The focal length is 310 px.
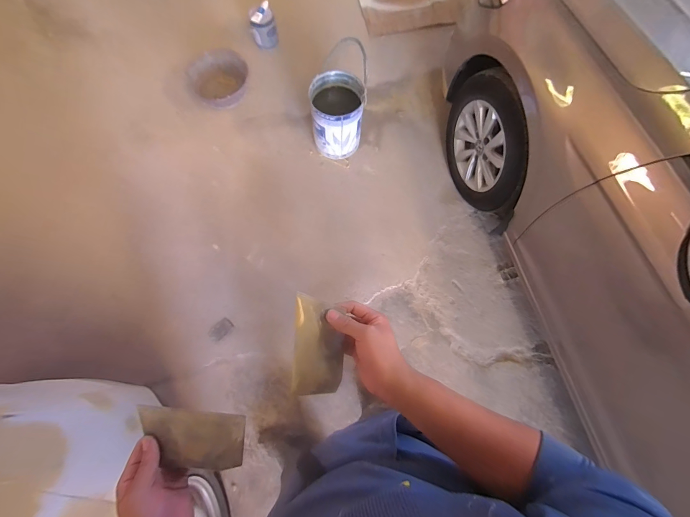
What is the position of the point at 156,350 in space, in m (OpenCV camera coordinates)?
(-0.944, 0.459, 1.552)

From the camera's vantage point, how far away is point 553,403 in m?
1.43

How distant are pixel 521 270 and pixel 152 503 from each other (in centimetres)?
153.7

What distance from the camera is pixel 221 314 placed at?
61.21 inches

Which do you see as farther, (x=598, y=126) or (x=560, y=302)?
(x=560, y=302)

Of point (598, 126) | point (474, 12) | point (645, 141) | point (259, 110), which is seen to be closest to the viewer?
point (645, 141)

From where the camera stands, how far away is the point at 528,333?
5.031ft

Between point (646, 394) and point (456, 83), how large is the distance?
1483mm

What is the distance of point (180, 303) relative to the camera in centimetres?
162.1

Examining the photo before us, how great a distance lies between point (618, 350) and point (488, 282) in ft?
1.90

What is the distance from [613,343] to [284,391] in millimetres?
1360

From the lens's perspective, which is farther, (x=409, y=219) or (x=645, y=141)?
(x=409, y=219)

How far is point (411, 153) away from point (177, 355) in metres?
1.63

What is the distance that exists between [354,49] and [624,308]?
1506 mm

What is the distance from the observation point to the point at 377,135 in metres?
1.81

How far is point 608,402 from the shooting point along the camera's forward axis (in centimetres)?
117.3

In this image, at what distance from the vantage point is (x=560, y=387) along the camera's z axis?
1.38 metres

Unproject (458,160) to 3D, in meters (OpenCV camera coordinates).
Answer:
(0.604, -0.524, 1.657)

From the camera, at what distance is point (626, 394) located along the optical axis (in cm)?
110.1

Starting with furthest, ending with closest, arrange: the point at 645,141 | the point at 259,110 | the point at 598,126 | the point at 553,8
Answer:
the point at 259,110
the point at 553,8
the point at 598,126
the point at 645,141

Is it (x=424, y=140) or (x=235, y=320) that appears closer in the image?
(x=235, y=320)

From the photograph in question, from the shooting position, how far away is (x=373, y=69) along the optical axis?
1.99 m

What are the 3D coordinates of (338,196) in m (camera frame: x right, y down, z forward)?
(-0.037, -0.334, 1.678)
